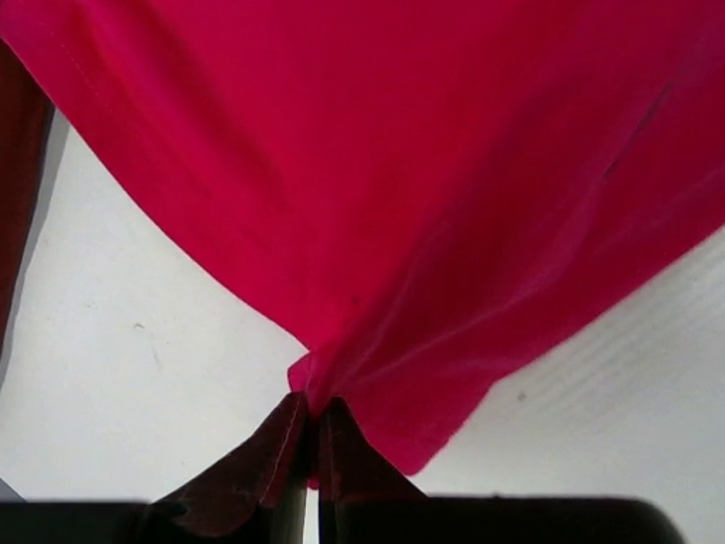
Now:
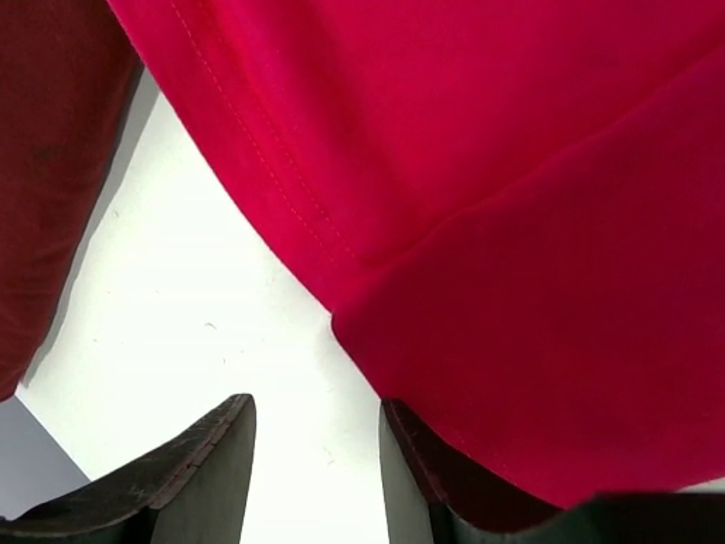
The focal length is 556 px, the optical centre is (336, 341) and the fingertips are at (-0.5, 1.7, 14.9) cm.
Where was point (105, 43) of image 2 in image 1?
[19, 87]
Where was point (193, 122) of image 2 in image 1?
[94, 138]
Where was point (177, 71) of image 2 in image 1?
[75, 100]
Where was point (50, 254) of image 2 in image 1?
out of view
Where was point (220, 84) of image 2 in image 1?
[111, 107]
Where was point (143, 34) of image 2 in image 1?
[44, 73]
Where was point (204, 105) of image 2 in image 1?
[101, 124]
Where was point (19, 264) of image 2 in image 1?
out of view
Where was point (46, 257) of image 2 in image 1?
out of view
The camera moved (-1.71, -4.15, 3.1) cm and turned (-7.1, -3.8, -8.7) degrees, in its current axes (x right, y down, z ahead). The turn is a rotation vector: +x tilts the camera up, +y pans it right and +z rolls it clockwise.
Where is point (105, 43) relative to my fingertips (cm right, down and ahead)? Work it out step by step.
Match in image 1: (19, 87)
Lens distortion: small
Corrected for the turn = (19, 87) rotated by (7.1, 3.8, 8.7) degrees = (94, -36)
Parallax in y = -36 - 43 = -79 px
Pixels from centre = -36 - 341 = -377 px
Depth = (focal length × move down - pixels from centre × move ahead) / parallax = (556 × (-4.15) - (-377) × 3.1) / (-79) = (-2307.4 - (-1168.7)) / (-79) = -1138.7 / (-79) = 14.4 cm
Right of the camera ≈ -6.1 cm
Down from the camera ≈ -7.9 cm
Offset = (right, down, depth) - fingertips = (-6.1, -7.9, 14.4) - (-0.5, 1.7, 14.9) = (-5.6, -9.6, -0.5) cm
Is that point where the fingertips would close? no
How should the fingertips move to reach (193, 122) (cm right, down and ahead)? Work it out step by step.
Match in image 1: (94, 138)
Lens distortion: small
Corrected for the turn = (94, 138) rotated by (7.1, 3.8, 8.7) degrees = (163, 29)
Parallax in y = 29 - 122 = -93 px
Pixels from centre = 29 - 341 = -312 px
Depth = (focal length × move down - pixels from centre × move ahead) / parallax = (556 × (-4.15) - (-312) × 3.1) / (-93) = (-2307.4 - (-967.2)) / (-93) = -1340.2 / (-93) = 14.4 cm
Right of the camera = (x - centre x) × depth / focal length = (193 - 336) × 14.4 / 556 = -3.7 cm
Down from the camera = (y - centre y) × depth / focal length = (122 - 341) × 14.4 / 556 = -5.7 cm
Offset = (right, down, depth) - fingertips = (-3.7, -5.7, 14.4) - (-0.5, 1.7, 14.9) = (-3.2, -7.4, -0.5) cm
Is that point where the fingertips would close? no
